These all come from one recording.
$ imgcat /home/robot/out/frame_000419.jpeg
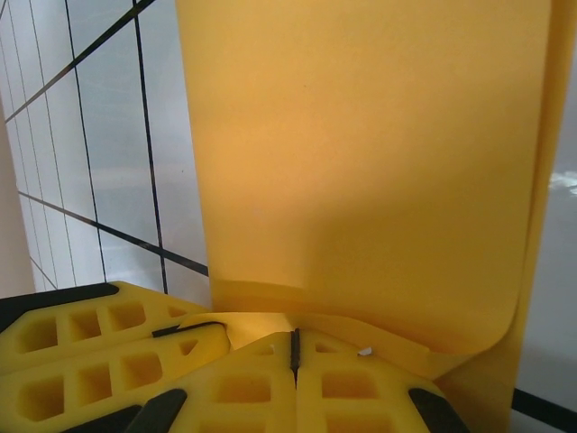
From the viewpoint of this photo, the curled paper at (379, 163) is 0.071m away.
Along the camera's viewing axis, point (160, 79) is 0.135m out.
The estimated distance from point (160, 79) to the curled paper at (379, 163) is 0.101m.
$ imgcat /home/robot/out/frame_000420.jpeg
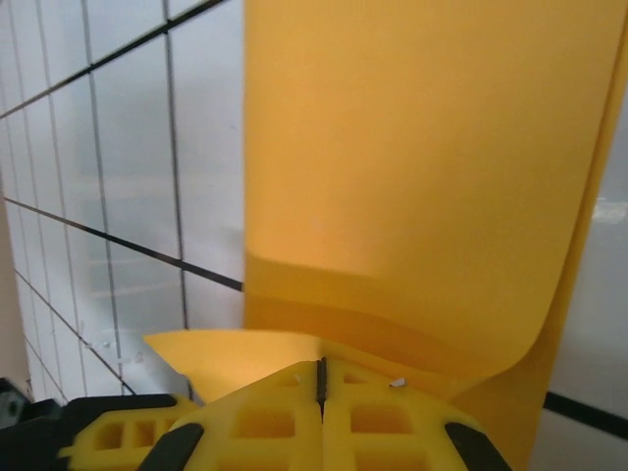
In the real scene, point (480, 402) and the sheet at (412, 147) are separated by 0.058m, point to point.
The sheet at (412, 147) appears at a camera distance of 0.087m.
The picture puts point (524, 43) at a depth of 0.069m.
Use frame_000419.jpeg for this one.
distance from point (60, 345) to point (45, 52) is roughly 0.258m
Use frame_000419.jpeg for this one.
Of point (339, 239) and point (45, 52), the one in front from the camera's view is point (339, 239).
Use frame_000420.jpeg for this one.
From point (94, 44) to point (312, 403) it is 0.236m.
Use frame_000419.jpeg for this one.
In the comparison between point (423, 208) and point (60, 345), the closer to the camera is point (423, 208).
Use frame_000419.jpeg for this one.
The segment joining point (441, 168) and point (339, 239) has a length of 0.028m.
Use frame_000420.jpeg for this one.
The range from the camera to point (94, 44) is 0.216m.
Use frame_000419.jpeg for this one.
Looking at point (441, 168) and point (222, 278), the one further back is point (222, 278).
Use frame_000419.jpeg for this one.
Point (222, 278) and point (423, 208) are 0.079m apart.
